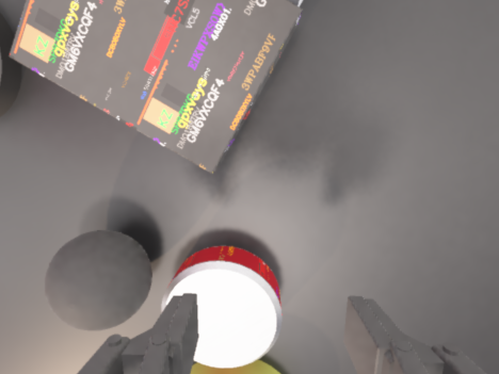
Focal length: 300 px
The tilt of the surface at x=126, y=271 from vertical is 27°.
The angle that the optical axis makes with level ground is 78°.
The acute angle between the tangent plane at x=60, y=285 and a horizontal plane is 25°.
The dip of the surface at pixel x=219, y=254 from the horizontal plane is 90°.
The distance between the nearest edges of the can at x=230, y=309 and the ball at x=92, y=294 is 10mm.
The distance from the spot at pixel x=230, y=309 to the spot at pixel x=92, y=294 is 87mm.
